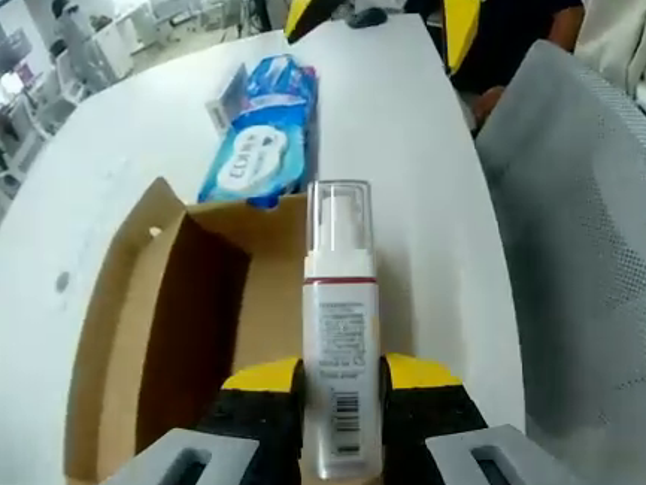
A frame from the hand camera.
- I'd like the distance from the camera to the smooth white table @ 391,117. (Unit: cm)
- The camera is 39.6 cm from the smooth white table @ 391,117.
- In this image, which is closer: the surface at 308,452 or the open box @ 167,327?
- It looks like the surface at 308,452 is nearer.
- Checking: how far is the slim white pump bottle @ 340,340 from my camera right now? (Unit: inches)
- That's 4.1 in.
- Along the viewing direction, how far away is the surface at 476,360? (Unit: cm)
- The depth is 22.5 cm.
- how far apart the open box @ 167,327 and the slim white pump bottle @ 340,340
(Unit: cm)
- I get 17.3 cm.
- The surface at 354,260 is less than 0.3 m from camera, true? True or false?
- true
